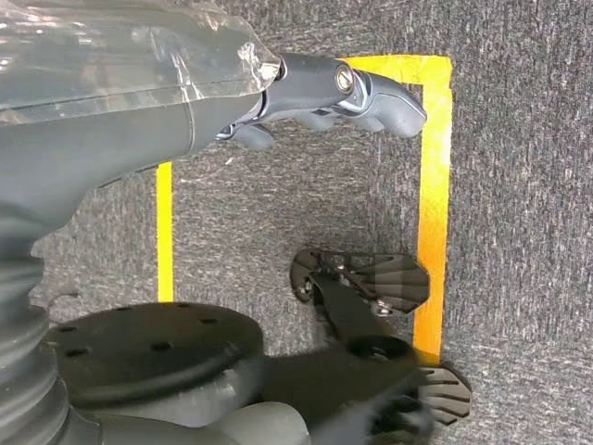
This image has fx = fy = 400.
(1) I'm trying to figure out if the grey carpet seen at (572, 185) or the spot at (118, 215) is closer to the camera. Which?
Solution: the grey carpet seen at (572, 185)
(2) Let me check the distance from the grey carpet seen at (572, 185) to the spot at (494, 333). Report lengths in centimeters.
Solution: roughly 21.7 cm
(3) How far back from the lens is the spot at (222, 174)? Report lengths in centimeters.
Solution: roughly 69.7 cm
